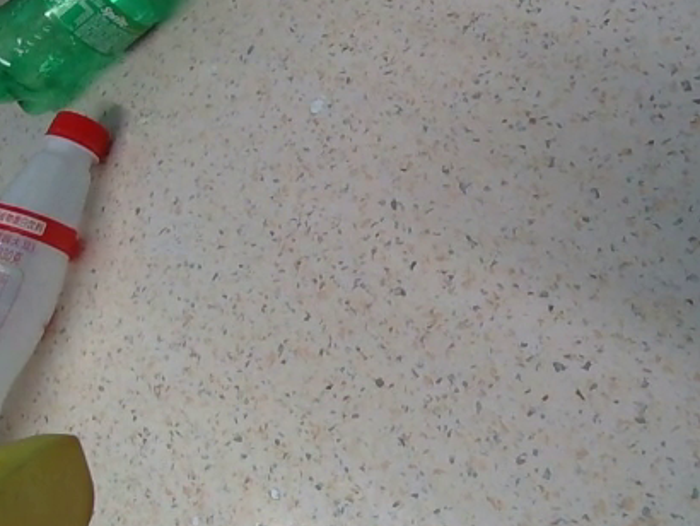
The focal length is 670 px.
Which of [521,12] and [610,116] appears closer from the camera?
[610,116]

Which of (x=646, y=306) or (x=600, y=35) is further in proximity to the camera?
(x=600, y=35)

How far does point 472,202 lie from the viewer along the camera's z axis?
266 mm

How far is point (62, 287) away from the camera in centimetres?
36.7

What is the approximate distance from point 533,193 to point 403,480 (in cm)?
11.8

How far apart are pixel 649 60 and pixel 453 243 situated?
10.3cm

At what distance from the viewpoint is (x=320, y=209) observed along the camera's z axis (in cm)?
30.4

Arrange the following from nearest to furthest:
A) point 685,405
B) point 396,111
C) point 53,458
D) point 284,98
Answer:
point 53,458 < point 685,405 < point 396,111 < point 284,98

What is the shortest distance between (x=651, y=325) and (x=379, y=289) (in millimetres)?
107

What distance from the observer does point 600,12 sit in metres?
0.258

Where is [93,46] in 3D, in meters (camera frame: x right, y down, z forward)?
(-0.146, -0.123, 0.385)

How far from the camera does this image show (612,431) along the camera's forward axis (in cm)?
21.7

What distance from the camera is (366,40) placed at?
31.8cm

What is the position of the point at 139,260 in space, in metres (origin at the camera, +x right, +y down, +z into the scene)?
(-0.108, -0.002, 0.354)

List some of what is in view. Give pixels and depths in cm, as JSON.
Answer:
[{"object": "green bottle", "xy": [74, 17], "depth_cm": 37.0}]

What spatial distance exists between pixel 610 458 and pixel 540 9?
0.181 meters

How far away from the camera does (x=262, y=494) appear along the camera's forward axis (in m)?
0.279

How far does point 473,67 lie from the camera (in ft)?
0.927
